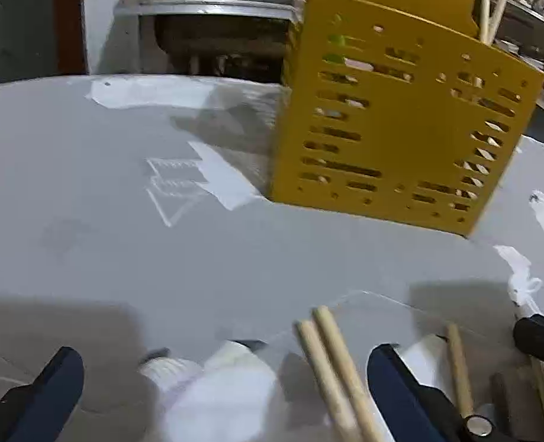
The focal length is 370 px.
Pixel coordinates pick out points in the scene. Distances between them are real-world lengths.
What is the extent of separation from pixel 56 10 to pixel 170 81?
4.014ft

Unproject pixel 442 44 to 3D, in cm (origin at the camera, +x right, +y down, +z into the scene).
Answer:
(8.9, -9.1, 15.7)

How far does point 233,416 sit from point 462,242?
192 millimetres

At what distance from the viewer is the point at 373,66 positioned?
16.9 centimetres

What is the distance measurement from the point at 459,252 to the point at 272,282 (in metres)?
0.135

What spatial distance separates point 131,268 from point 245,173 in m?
0.104

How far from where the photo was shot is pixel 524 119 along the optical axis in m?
0.180

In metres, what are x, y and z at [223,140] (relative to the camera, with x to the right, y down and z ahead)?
(-0.035, -0.060, 0.264)

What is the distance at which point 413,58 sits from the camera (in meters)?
0.166

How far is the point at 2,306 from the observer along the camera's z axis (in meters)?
0.134

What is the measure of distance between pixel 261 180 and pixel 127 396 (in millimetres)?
156

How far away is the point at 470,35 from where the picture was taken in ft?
0.705

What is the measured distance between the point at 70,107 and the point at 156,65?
34.08 inches

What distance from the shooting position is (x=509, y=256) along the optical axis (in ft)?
0.755

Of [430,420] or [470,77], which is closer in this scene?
[430,420]

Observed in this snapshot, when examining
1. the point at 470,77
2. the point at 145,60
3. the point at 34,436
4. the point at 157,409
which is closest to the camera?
the point at 34,436

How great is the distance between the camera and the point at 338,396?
5.37 inches

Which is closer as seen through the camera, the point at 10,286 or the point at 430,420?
the point at 430,420

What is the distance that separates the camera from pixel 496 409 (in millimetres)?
139

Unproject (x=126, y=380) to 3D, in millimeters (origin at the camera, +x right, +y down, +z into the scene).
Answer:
(-56, 63, 126)

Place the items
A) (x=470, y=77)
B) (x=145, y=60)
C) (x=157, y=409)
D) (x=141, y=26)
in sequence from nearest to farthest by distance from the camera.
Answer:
(x=157, y=409) → (x=470, y=77) → (x=141, y=26) → (x=145, y=60)

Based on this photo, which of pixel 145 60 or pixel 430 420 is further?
pixel 145 60

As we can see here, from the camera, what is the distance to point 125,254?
0.172 m
